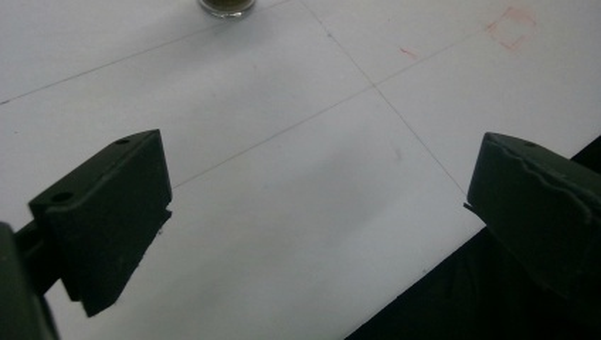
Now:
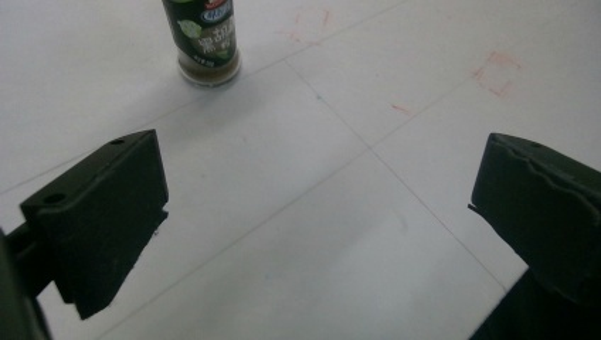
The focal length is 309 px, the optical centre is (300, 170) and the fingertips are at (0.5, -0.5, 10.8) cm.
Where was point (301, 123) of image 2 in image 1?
[310, 57]
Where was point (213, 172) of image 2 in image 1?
[223, 92]
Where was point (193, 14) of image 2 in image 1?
out of view
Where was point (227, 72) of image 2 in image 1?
[243, 3]
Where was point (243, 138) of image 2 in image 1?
[253, 65]
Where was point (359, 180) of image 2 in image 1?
[360, 113]
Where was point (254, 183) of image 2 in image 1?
[260, 106]
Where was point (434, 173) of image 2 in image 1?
[434, 114]
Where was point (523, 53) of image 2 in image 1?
[542, 10]
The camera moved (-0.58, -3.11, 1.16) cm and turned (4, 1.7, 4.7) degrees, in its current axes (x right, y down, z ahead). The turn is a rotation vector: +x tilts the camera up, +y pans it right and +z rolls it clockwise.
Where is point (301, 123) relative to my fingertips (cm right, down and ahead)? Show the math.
Match in image 1: (310, 57)
Lens distortion: small
Corrected for the turn = (310, 57) rotated by (-4, -1.7, -4.7) degrees = (293, 81)
Parallax in y = 81 - 123 = -42 px
Pixels from centre = 81 - 170 = -89 px
Depth = (focal length * move down - pixels from centre * move ahead) / parallax = (309 * (-3.11) - (-89) * 1.16) / (-42) = (-960.99 - (-103.24)) / (-42) = -857.75 / (-42) = 20.4 cm
Right of the camera = (x - centre x) * depth / focal length = (301 - 300) * 20.4 / 309 = 0.1 cm
Down from the camera = (y - centre y) * depth / focal length = (123 - 170) * 20.4 / 309 = -3.1 cm
From the fingertips = (right, down, depth) - fingertips = (0.1, -3.1, 20.4) - (0.5, -0.5, 10.8) = (-0.4, -2.6, 9.6) cm
Between the fingers? no
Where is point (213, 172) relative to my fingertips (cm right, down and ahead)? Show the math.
Match in image 1: (223, 92)
Lens distortion: small
Corrected for the turn = (223, 92) rotated by (-4, -1.7, -4.7) degrees = (209, 121)
Parallax in y = 121 - 172 = -51 px
Pixels from centre = 121 - 170 = -49 px
Depth = (focal length * move down - pixels from centre * move ahead) / parallax = (309 * (-3.11) - (-49) * 1.16) / (-51) = (-960.99 - (-56.84)) / (-51) = -904.15 / (-51) = 17.7 cm
Right of the camera = (x - centre x) * depth / focal length = (213 - 300) * 17.7 / 309 = -5.0 cm
Down from the camera = (y - centre y) * depth / focal length = (172 - 170) * 17.7 / 309 = 0.1 cm
From the fingertips = (right, down, depth) - fingertips = (-5.0, 0.1, 17.7) - (0.5, -0.5, 10.8) = (-5.5, 0.6, 6.9) cm
Between the fingers? no
